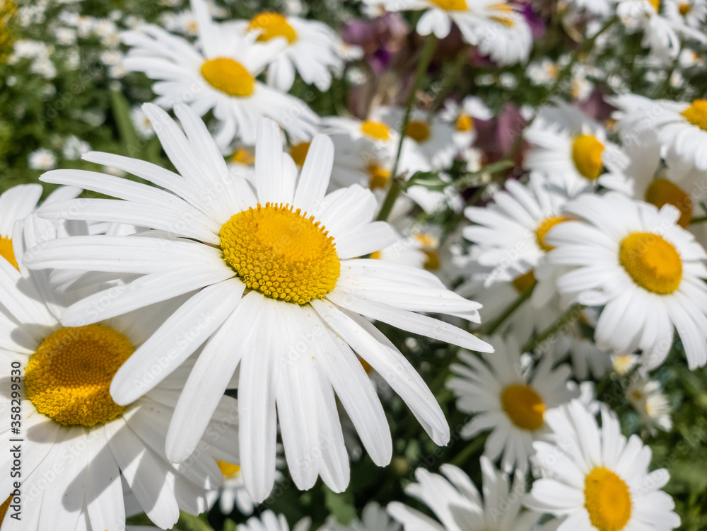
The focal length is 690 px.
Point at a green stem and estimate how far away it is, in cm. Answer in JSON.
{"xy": [406, 121], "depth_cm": 16.7}
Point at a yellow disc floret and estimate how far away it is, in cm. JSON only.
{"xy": [281, 253], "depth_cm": 10.9}
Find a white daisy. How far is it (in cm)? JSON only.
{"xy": [259, 299], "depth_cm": 10.8}
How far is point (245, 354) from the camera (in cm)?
10.1
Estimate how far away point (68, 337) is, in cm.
11.1
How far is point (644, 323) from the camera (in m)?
0.145
